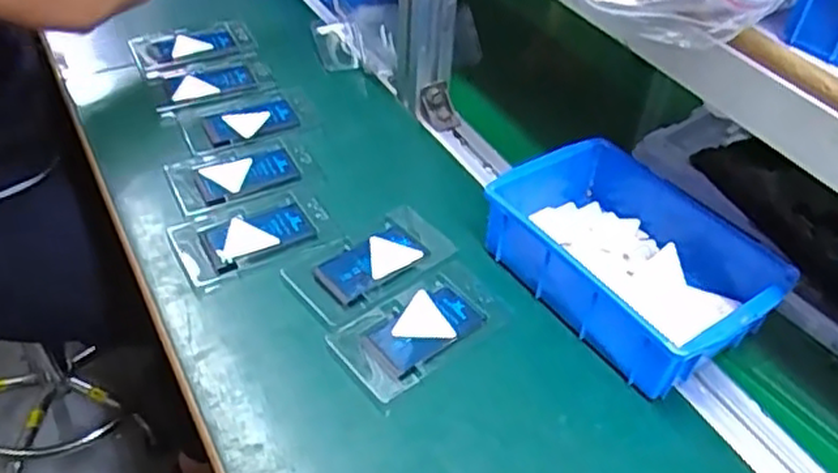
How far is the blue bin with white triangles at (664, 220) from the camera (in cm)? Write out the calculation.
Opposite edges: (532, 159), (733, 344)
Real size: about 21.0 cm
Size in pixels = sqrt((733 - 532)^2 + (344 - 159)^2) = 273 px
Focal length: about 730 px
Distance from the camera = focal length * real size / size in pixels = 730 * 21.0 / 273 = 56.2 cm
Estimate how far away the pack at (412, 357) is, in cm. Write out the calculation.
Opposite edges: (351, 372), (484, 285)
Real size: about 11.8 cm
Size in pixels = sqrt((484 - 351)^2 + (372 - 285)^2) = 159 px
Distance from the camera = focal length * real size / size in pixels = 730 * 11.8 / 159 = 54.2 cm
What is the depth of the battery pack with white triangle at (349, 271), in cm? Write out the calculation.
Opposite edges: (303, 301), (429, 223)
Real size: about 11.9 cm
Size in pixels = sqrt((429 - 303)^2 + (301 - 223)^2) = 148 px
Distance from the camera = focal length * real size / size in pixels = 730 * 11.9 / 148 = 58.7 cm
